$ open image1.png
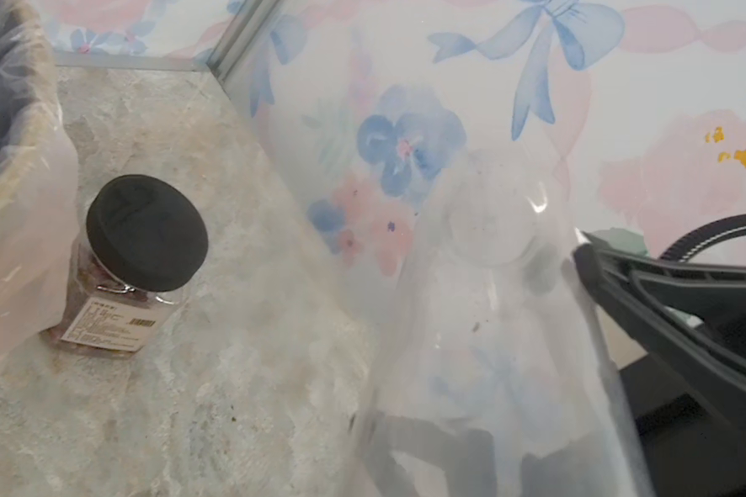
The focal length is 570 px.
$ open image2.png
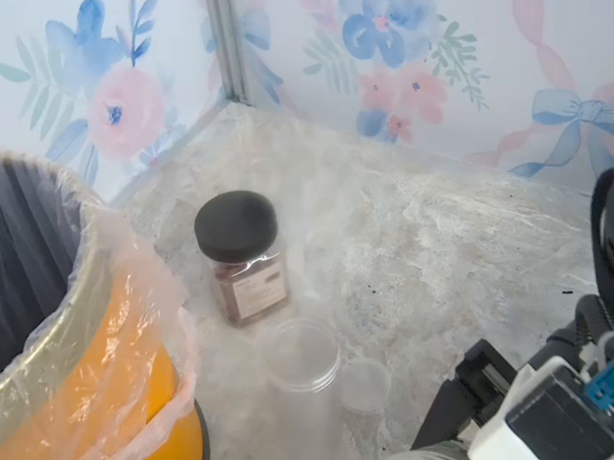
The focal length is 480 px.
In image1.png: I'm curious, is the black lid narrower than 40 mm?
no
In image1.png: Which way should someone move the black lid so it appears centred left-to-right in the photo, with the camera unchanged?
right
